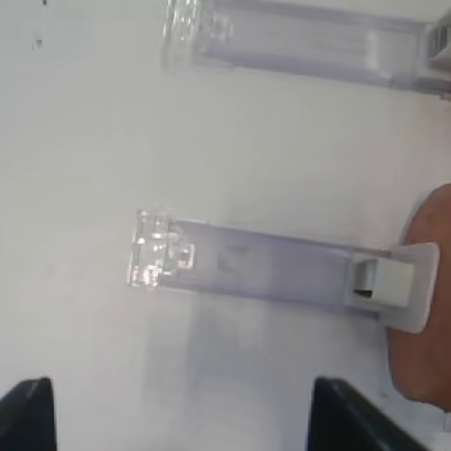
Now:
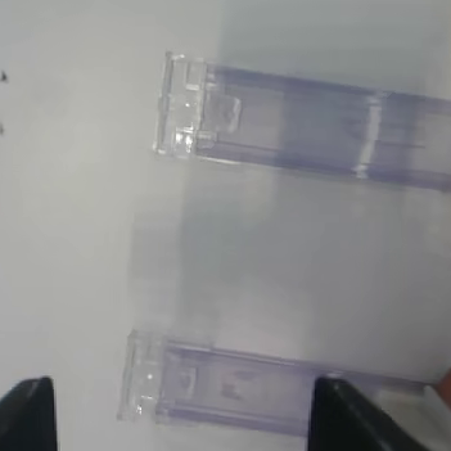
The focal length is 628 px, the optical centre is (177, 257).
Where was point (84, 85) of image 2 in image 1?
[106, 6]
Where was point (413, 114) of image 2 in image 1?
[364, 28]
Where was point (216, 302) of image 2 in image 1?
[212, 183]
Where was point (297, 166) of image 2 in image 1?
[276, 69]
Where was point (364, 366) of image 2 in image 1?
[339, 239]
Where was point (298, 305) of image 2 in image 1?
[281, 185]
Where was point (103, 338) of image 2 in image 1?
[116, 216]
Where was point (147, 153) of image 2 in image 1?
[155, 59]
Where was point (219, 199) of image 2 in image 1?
[213, 96]
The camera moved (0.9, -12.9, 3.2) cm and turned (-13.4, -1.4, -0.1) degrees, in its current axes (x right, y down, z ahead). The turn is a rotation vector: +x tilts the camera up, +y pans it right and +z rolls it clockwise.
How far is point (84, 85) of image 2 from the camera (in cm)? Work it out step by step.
Same point in image 1: (106, 6)
Lens distortion: small
Corrected for the turn = (106, 6) rotated by (13.4, 1.4, 0.1) degrees = (114, -185)
Parallax in y = -185 - 85 = -270 px
Pixels from centre = -185 - 257 = -442 px
Depth = (focal length * move down - pixels from centre * move ahead) / parallax = (628 * (-12.9) - (-442) * 3.2) / (-270) = (-8101.2 - (-1414.4)) / (-270) = -6686.8 / (-270) = 24.8 cm
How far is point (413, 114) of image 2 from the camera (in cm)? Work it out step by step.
Same point in image 1: (364, 28)
Lens distortion: small
Corrected for the turn = (364, 28) rotated by (13.4, 1.4, 0.1) degrees = (406, -160)
Parallax in y = -160 - 114 = -274 px
Pixels from centre = -160 - 257 = -417 px
Depth = (focal length * move down - pixels from centre * move ahead) / parallax = (628 * (-12.9) - (-417) * 3.2) / (-274) = (-8101.2 - (-1334.4)) / (-274) = -6766.8 / (-274) = 24.7 cm
